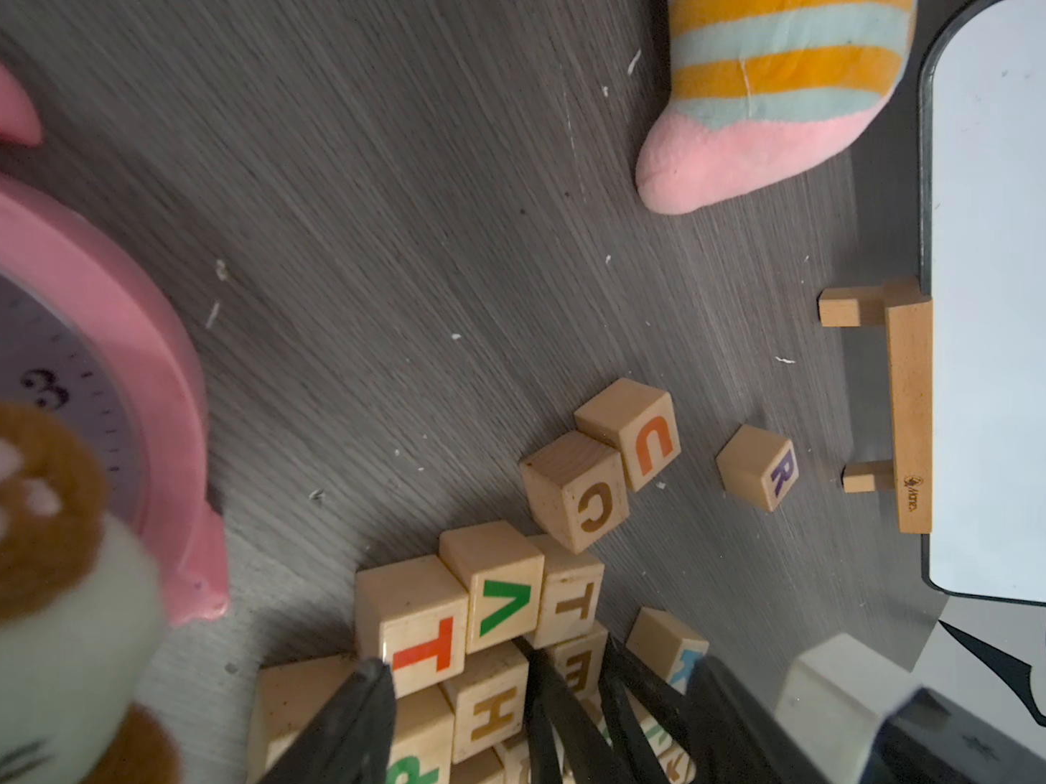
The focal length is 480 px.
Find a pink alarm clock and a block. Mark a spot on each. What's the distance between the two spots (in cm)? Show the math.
Pink alarm clock: at (71, 336), depth ≈ 9.1 cm
Block: at (627, 417), depth ≈ 18.7 cm
Difference in the image plane ≈ 12.5 cm
Depth difference = 18.7 − 9.1 = 9.6 cm
Distance = √(difference in the image plane² + depth difference²) = √(12.5² + 9.6²) = 15.8 cm
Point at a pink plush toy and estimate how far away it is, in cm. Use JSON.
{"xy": [785, 70], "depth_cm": 13.9}
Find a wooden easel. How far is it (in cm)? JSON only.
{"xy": [894, 306], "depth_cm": 25.4}
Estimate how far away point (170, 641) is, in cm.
13.6
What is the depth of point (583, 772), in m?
0.156
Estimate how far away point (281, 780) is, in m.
0.069
